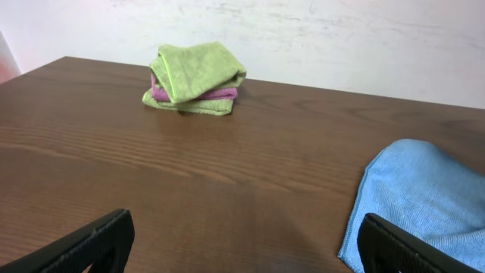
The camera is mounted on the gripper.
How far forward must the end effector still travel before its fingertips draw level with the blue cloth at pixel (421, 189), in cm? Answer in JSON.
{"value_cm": 20.6}

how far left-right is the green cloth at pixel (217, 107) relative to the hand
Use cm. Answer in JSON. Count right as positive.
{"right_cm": -5.0}

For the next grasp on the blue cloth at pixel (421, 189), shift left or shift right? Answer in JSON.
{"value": "right"}

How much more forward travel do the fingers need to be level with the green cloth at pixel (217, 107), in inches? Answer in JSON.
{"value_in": 14.4}

